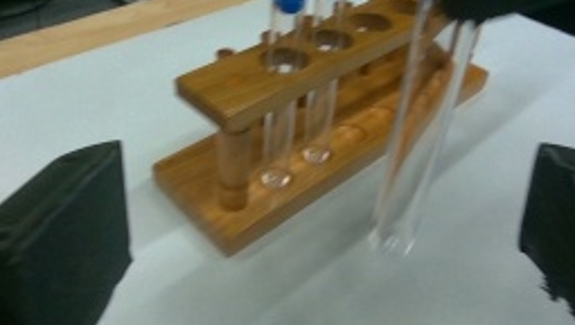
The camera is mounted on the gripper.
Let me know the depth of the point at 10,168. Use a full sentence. Seen from the camera, the point at 10,168 lies at a depth of 0.27m.
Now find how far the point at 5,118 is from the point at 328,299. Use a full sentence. The vector from the point at 328,299 to the point at 5,118 has a length of 0.23m.
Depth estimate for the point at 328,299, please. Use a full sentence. From where the picture was taken, the point at 328,299 is about 0.23m away.
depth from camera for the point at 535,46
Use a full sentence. The point at 535,46 is at a depth of 0.43m.
